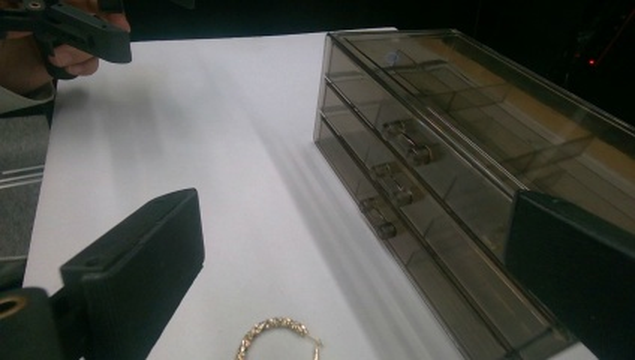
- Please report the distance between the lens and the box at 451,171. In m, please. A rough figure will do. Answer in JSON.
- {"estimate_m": 0.17}
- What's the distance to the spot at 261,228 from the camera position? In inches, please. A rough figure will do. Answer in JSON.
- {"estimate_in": 9}
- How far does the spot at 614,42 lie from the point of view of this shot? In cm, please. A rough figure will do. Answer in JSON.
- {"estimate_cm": 151}
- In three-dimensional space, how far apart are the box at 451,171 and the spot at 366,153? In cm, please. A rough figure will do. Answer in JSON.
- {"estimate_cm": 8}
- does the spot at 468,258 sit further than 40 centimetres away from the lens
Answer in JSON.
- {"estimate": false}
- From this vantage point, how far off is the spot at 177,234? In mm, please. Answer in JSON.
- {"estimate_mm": 75}
